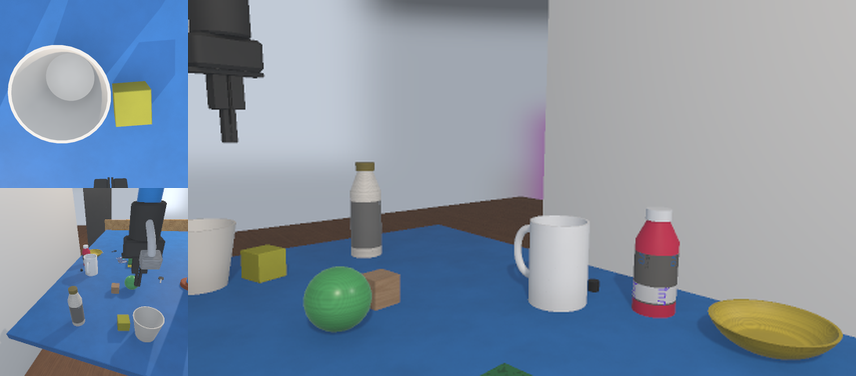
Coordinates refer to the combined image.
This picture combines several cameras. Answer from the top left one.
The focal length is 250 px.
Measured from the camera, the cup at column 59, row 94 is 29.8 cm away.
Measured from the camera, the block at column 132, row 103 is 26.1 cm away.
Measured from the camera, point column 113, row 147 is 32.1 cm away.
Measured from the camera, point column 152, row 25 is 27.6 cm away.
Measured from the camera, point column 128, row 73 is 29.3 cm away.
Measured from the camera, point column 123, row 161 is 32.6 cm away.
